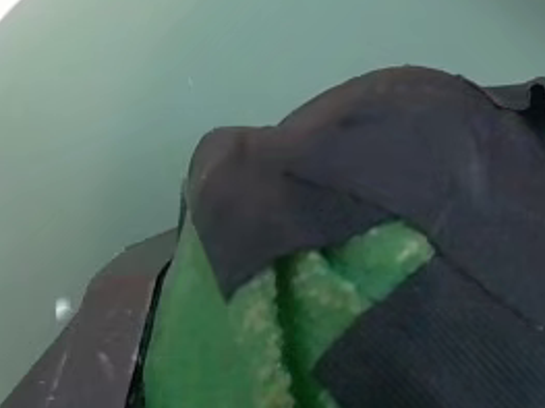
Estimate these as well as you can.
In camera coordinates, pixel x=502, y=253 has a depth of 0.060 m.
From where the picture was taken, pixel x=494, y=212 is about 0.062 m away.
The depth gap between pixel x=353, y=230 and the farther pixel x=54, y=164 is 0.060 m.
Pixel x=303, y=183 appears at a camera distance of 0.064 m.
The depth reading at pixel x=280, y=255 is 0.062 m.
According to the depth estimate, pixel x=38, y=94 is 0.126 m from the camera.
